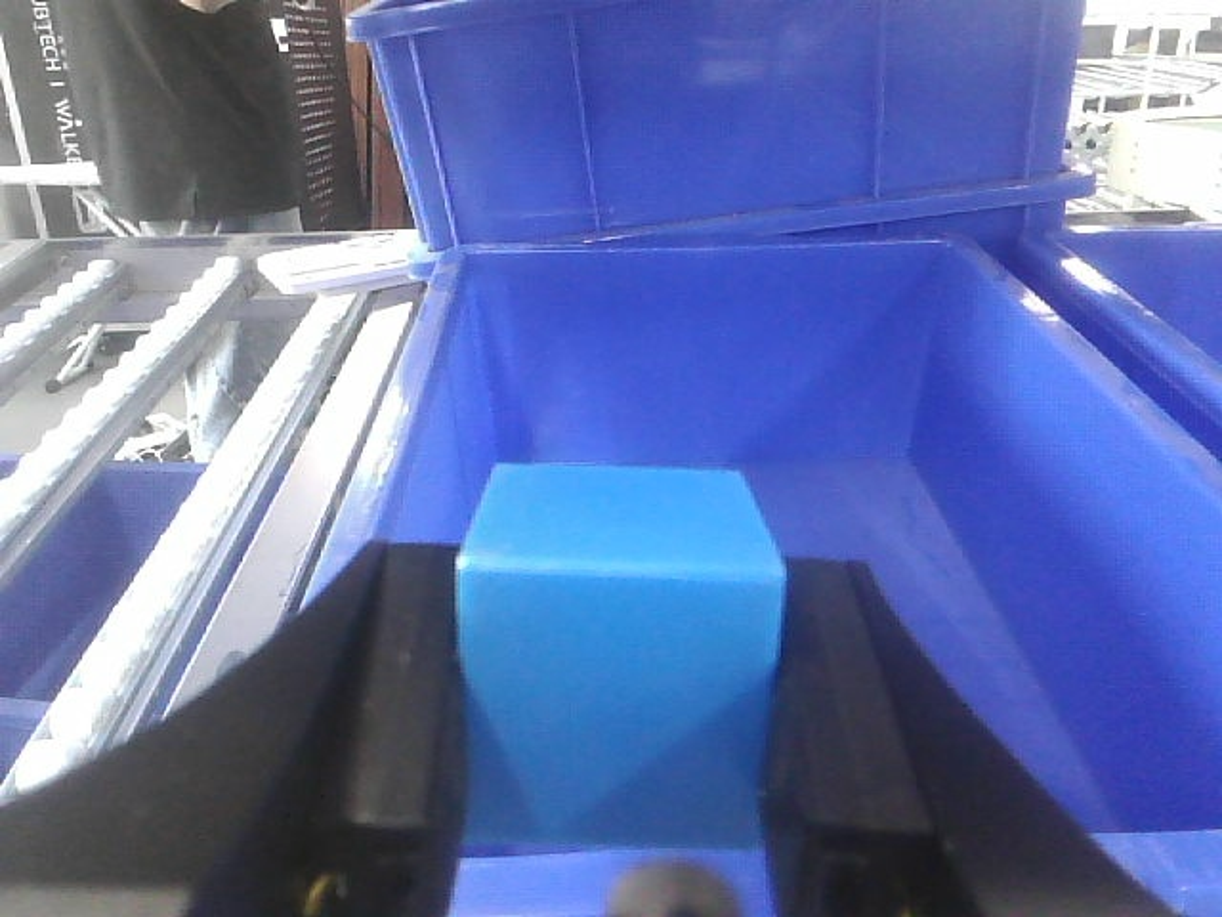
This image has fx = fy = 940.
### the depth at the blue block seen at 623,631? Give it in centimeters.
9.8cm

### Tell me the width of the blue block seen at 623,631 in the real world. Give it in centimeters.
3.3cm

